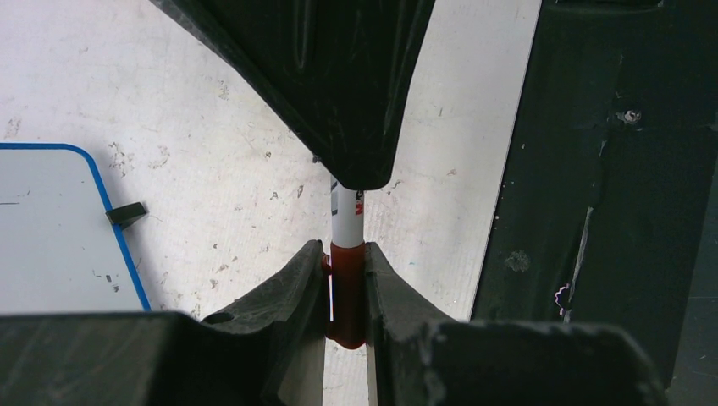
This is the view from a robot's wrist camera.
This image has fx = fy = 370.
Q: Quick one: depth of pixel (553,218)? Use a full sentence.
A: The picture puts pixel (553,218) at a depth of 10.5 inches.
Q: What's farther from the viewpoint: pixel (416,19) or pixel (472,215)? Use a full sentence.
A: Between pixel (472,215) and pixel (416,19), the one that lies farther from the camera is pixel (472,215).
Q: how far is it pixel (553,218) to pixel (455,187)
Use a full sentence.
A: Pixel (455,187) lies at a distance from pixel (553,218) of about 2.9 inches.
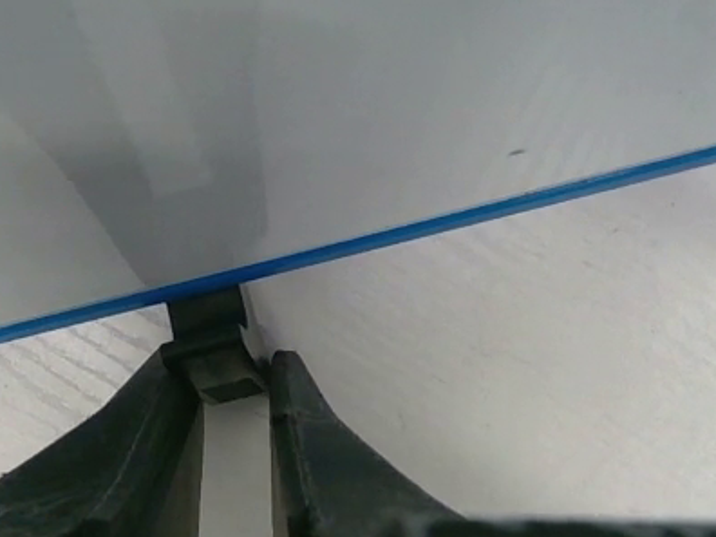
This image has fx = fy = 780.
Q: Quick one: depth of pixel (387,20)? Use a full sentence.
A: The picture puts pixel (387,20) at a depth of 5.9 inches.
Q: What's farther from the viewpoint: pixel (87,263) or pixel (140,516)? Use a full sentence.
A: Between pixel (140,516) and pixel (87,263), the one that lies farther from the camera is pixel (87,263).
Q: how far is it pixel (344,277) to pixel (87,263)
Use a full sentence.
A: Pixel (87,263) lies at a distance from pixel (344,277) of about 2.0 inches.
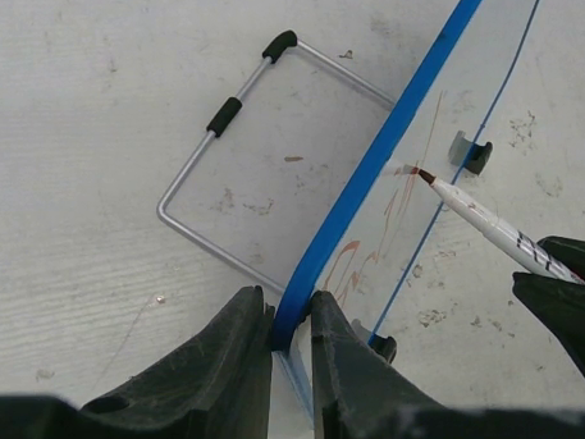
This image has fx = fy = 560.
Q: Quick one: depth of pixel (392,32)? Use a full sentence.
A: The picture puts pixel (392,32) at a depth of 16.3 inches.
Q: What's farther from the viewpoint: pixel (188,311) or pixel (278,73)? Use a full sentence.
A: Between pixel (278,73) and pixel (188,311), the one that lies farther from the camera is pixel (278,73).
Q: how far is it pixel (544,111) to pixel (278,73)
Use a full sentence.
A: Pixel (278,73) lies at a distance from pixel (544,111) of about 8.7 inches.
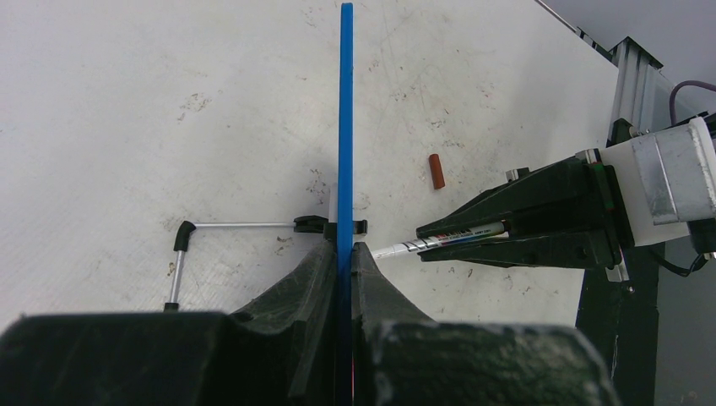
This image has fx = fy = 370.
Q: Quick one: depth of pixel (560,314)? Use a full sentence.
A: The picture puts pixel (560,314) at a depth of 17.1 inches.
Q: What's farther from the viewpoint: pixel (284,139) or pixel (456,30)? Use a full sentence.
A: Between pixel (456,30) and pixel (284,139), the one that lies farther from the camera is pixel (456,30).
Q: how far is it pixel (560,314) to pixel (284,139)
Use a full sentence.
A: Pixel (284,139) lies at a distance from pixel (560,314) of about 14.9 inches.
